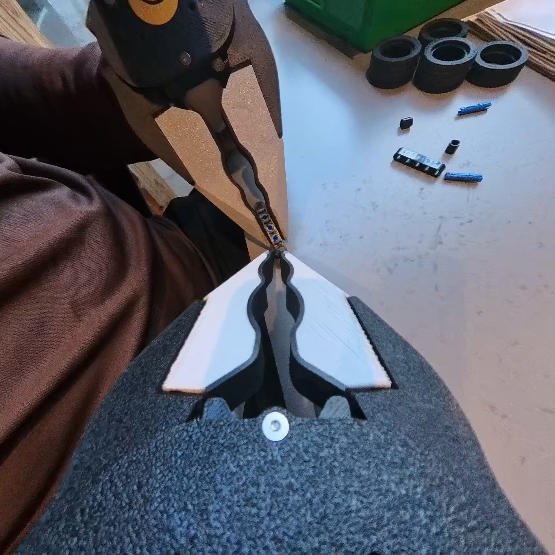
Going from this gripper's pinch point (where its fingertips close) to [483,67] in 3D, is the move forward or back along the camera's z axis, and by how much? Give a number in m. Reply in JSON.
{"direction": "forward", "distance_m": 0.049}

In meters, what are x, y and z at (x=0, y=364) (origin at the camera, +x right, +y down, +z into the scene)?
(-0.134, 0.042, 0.113)

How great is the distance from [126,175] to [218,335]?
40.5 cm

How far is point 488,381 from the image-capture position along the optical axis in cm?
13.1

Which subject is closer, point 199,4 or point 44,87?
point 199,4

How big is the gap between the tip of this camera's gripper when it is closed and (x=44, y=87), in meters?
0.29

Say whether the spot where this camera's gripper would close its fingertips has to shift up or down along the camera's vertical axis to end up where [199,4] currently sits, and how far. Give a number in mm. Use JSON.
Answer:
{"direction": "up", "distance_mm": 127}

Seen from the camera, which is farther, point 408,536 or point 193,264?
point 193,264

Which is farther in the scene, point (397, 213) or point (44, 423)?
point (397, 213)

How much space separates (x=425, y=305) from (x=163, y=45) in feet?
0.70

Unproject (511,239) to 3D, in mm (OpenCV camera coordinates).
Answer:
(158, -26, 158)

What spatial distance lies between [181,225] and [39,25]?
3.78 m

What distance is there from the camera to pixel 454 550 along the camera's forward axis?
0.120ft

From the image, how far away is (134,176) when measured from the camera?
0.76 metres

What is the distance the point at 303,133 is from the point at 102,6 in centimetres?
15.9

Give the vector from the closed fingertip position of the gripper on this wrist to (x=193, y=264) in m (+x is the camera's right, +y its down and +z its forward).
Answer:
(-0.088, 0.000, 0.094)

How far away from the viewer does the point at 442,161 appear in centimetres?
19.0

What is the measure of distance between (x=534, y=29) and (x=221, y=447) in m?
0.38

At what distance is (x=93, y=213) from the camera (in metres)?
0.18

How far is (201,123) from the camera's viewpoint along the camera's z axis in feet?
0.46

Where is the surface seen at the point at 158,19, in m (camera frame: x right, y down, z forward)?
(-0.062, -0.133, 0.120)

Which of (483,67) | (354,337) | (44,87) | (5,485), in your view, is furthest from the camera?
(44,87)

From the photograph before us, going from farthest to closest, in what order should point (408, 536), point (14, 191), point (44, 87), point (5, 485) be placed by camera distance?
1. point (44, 87)
2. point (14, 191)
3. point (5, 485)
4. point (408, 536)

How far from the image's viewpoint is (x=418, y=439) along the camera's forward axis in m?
0.05

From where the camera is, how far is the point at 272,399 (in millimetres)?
147

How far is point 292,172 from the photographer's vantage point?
0.693ft

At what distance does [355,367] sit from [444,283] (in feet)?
0.41
